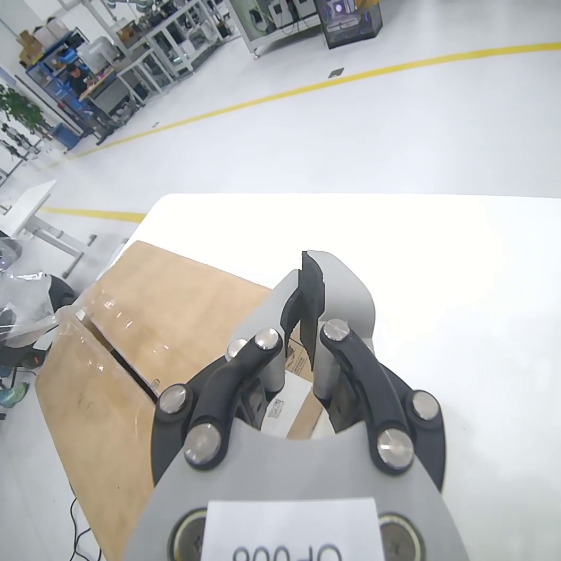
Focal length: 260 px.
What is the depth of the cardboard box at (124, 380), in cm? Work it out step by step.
Actual size ≈ 23.1 cm
Opposite edges: (69, 480), (191, 260)
Size in the image = sqrt((191 - 69)^2 + (480 - 260)^2) = 252 px
Depth = focal length * actual size / size in the image = 260 * 23.1 / 252 = 23.8 cm
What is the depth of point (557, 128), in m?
1.040
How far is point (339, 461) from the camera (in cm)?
5.4
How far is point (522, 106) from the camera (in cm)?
117.6
